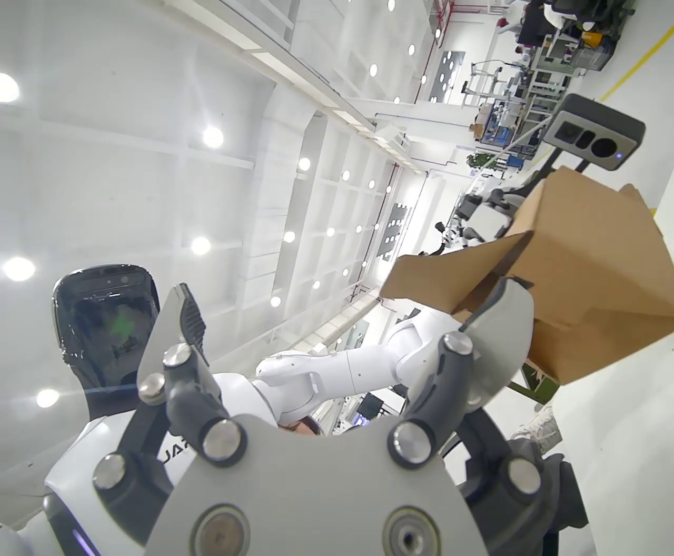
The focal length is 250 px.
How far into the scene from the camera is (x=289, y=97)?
350.4cm

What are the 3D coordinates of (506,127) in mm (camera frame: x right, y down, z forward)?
(2159, -1689, 3041)

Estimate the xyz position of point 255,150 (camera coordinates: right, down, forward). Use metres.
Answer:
(-1.172, -1.644, 3.650)

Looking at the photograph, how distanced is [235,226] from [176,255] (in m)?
0.924

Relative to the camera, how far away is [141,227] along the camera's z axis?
2968 millimetres

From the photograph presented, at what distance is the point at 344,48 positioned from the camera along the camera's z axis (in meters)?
3.636

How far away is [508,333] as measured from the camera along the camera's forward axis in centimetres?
8.5

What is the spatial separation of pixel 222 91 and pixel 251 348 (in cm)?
403.7

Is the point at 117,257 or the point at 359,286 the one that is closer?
the point at 117,257

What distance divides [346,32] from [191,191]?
10.519 ft

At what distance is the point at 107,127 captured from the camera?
243.1 cm

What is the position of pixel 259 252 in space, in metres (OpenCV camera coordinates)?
(-1.223, -0.167, 4.086)

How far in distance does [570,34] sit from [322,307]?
5307 millimetres

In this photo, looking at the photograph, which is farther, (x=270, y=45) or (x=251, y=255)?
(x=251, y=255)

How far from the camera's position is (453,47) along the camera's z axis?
13.544ft

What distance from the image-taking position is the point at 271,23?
297.0 cm

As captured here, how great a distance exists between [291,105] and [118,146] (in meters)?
2.251

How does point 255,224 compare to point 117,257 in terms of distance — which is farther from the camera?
point 255,224

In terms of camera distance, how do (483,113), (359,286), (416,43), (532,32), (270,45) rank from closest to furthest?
(532,32), (270,45), (483,113), (416,43), (359,286)

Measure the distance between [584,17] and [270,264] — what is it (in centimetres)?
437.6

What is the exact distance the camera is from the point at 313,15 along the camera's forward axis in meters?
3.141

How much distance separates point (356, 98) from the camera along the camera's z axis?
393.4 centimetres

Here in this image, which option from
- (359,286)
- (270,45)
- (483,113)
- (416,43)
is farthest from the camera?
(359,286)
